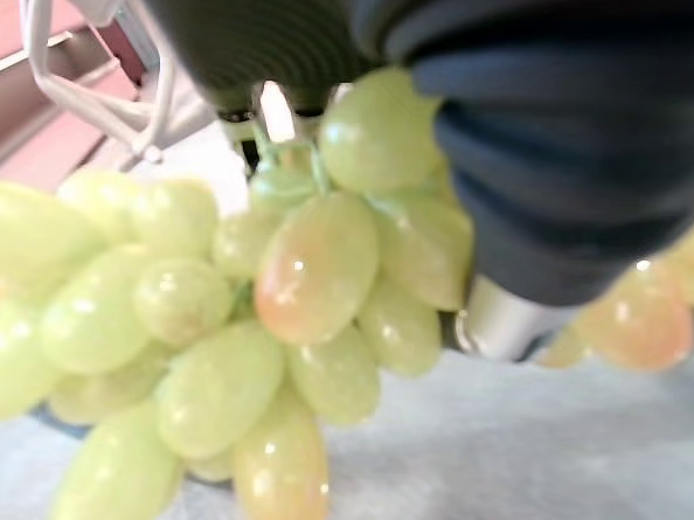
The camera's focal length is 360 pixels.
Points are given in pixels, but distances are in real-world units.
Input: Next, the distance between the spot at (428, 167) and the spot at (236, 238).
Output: Approximately 5.4cm.
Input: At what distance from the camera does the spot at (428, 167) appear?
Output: That's 8.7cm.
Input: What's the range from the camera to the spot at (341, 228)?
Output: Depth: 8.6cm.
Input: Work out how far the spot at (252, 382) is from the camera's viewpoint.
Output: 9.3cm, roughly.
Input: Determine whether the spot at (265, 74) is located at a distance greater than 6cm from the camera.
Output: yes
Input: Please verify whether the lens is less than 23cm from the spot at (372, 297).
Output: yes
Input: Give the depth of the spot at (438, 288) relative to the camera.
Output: Depth: 9.1cm.
